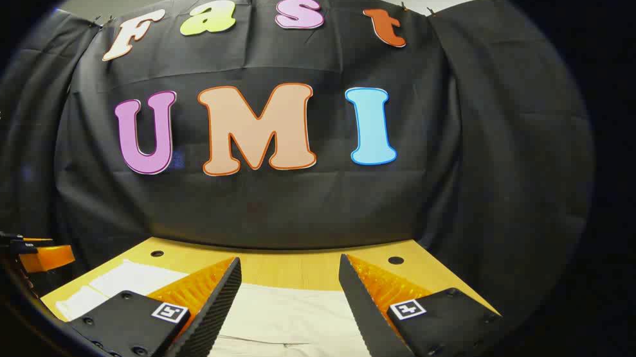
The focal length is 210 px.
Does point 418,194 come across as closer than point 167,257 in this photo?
No

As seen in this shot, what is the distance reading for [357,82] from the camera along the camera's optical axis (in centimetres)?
62.3

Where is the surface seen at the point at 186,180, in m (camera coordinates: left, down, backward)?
(0.391, 0.009, -0.529)

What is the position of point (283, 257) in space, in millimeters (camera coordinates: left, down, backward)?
(105, 292, -620)

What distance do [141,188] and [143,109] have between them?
297mm

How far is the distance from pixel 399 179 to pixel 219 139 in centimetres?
61.2

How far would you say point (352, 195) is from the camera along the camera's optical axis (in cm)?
67.0

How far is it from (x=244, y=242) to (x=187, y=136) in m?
0.43

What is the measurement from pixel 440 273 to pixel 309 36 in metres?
0.94

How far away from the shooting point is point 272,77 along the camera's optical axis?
1.788ft

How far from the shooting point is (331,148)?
63.0 cm

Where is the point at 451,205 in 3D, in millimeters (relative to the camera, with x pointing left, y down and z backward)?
(-598, 136, -770)

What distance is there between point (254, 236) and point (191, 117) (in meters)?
0.47

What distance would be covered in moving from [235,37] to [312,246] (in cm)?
85.6

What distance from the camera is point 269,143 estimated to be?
22.74 inches

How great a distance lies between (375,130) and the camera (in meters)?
0.66

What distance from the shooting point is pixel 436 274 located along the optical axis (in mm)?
458

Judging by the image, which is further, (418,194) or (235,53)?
(418,194)

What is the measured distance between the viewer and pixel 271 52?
1.748 feet

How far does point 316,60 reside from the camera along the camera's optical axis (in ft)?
1.88
